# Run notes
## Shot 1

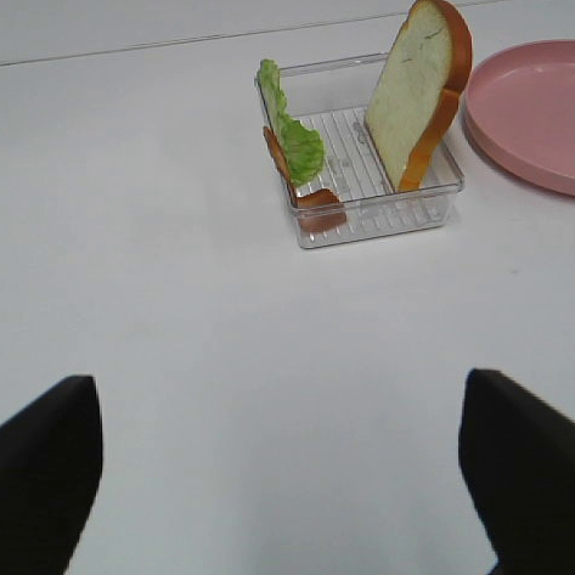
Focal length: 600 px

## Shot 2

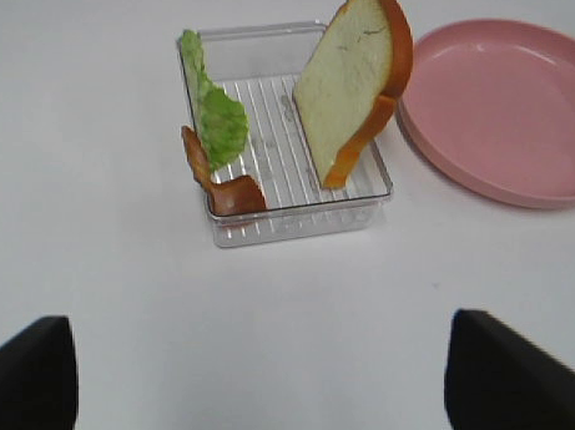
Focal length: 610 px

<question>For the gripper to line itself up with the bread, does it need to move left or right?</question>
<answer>right</answer>
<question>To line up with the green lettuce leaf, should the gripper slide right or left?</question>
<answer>left</answer>
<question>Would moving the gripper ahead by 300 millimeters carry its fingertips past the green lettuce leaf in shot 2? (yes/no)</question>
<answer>no</answer>
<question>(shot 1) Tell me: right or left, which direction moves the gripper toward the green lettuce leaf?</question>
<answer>right</answer>
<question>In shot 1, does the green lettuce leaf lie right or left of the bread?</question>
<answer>left</answer>
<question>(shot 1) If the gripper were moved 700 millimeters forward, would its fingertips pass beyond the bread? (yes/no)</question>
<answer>yes</answer>
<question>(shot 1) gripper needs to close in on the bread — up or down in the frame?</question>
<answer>up</answer>
